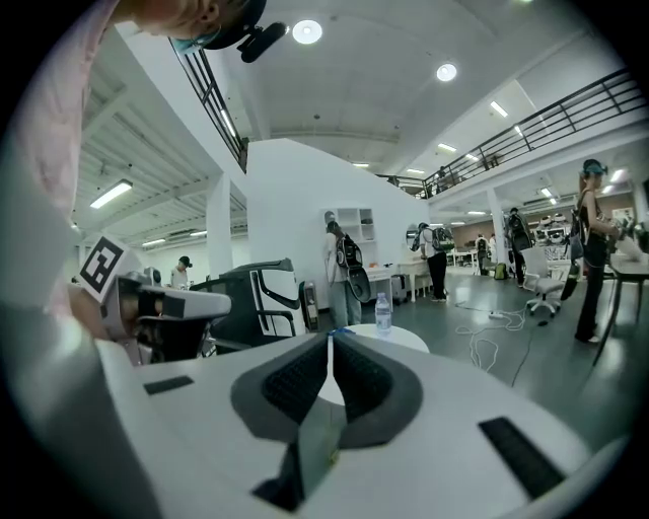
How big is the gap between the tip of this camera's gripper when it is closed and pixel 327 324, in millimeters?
2290

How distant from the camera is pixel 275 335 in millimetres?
1261

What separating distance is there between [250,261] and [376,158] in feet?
23.435

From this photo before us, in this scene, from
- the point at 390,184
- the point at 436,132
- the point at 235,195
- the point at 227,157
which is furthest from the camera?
the point at 436,132

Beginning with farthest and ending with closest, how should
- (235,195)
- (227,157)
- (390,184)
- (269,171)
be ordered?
(390,184), (269,171), (235,195), (227,157)

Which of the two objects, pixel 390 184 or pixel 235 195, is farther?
pixel 390 184

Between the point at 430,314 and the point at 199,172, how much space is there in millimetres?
4155

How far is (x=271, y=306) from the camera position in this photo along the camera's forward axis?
1.276 meters

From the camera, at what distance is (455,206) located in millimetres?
4056

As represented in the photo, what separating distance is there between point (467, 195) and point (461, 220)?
2092 mm

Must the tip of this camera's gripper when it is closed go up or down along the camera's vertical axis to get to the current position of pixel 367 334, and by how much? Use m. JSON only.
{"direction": "down", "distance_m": 0.309}

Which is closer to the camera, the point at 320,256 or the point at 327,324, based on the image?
the point at 327,324

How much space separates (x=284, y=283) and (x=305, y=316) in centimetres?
95.0

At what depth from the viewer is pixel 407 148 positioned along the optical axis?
5.006 metres

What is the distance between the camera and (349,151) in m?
5.894

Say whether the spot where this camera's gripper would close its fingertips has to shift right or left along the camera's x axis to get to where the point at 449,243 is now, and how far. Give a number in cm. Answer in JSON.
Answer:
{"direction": "right", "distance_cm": 203.6}

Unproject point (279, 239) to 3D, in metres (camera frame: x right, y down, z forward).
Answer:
(-0.903, -0.330, 2.582)

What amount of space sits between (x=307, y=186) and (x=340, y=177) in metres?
0.660

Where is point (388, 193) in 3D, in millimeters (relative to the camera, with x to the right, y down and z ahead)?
(1216, -1379, 2962)

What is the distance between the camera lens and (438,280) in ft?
7.874

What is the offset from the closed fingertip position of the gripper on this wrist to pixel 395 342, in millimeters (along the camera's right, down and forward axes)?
(279, 298, 460)

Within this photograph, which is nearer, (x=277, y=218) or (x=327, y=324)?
(x=327, y=324)

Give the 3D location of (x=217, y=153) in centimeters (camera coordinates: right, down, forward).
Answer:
(-140.3, -130.0, 141.0)

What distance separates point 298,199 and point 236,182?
108.9cm

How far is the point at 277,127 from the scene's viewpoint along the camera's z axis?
427.6cm

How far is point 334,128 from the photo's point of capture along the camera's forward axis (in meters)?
4.707

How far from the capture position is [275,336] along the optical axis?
3.812ft
